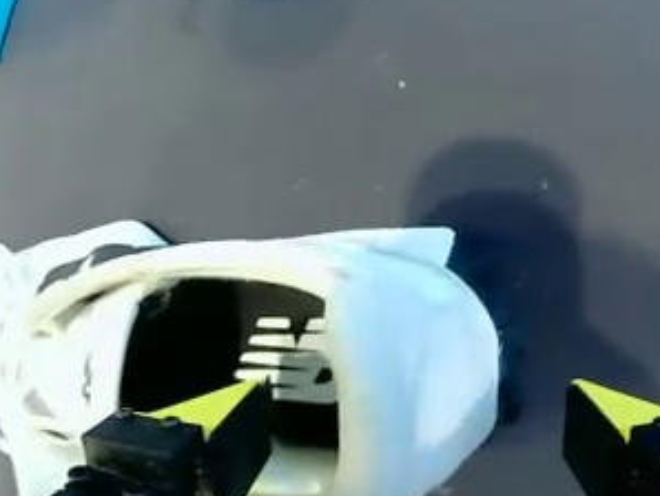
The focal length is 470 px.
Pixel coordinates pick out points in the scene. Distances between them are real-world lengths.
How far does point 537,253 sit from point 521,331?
0.105ft

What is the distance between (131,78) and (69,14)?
107 millimetres

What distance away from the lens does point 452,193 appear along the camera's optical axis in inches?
7.29

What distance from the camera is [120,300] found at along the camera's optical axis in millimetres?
118

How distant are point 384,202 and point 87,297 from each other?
0.401 ft

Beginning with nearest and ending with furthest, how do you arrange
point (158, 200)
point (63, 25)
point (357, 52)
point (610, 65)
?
1. point (610, 65)
2. point (357, 52)
3. point (158, 200)
4. point (63, 25)

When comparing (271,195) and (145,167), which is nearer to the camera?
(271,195)

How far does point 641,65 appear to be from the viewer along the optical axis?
0.529 ft

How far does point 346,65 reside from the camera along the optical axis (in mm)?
202

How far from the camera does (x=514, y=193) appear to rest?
0.18 meters

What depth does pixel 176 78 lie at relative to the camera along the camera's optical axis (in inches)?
9.13

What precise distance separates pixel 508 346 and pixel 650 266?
6.8cm

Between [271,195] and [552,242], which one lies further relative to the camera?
[271,195]

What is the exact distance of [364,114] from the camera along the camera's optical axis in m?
0.20

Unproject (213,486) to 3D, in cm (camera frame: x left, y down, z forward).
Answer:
(2.4, 4.5, 7.9)

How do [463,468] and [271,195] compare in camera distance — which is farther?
[271,195]

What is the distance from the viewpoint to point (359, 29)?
7.94 inches

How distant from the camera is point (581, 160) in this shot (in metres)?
0.17

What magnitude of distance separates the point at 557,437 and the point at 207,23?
265 mm

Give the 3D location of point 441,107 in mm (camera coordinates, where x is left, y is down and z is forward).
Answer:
(-46, -60, 188)

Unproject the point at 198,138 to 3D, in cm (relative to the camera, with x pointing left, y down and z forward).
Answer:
(6.7, -5.3, 22.4)

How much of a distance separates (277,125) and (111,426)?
163 millimetres

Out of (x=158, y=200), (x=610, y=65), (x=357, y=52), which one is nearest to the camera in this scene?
(x=610, y=65)
